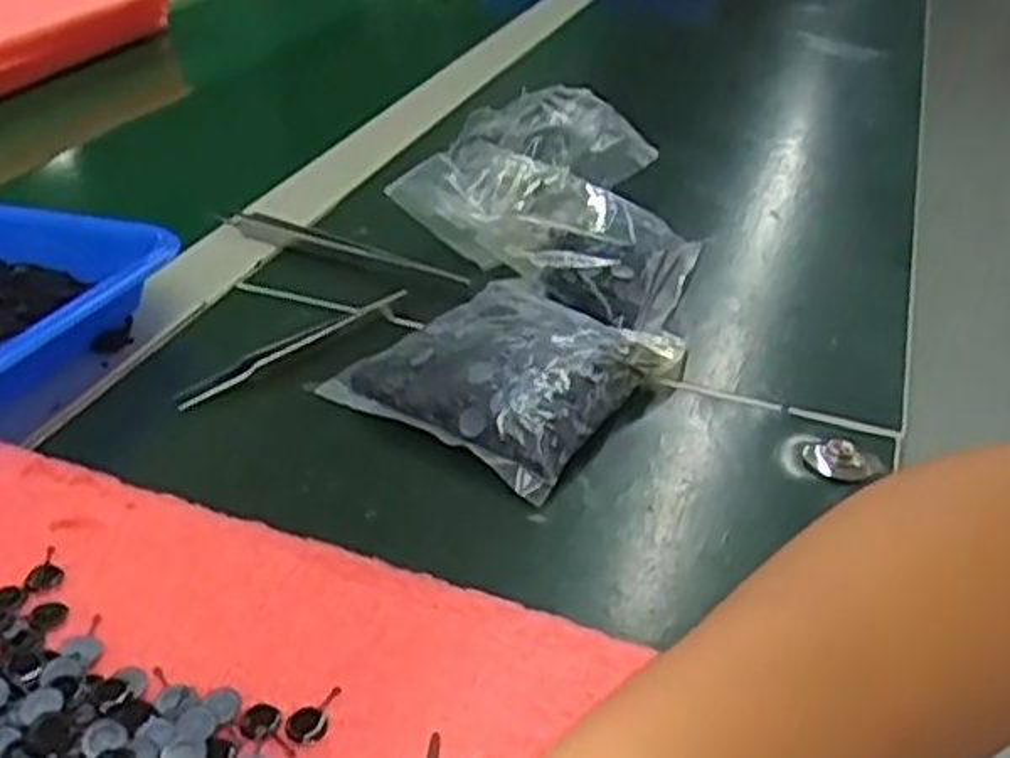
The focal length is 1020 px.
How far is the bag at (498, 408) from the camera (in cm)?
40.9
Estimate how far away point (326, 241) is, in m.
0.495
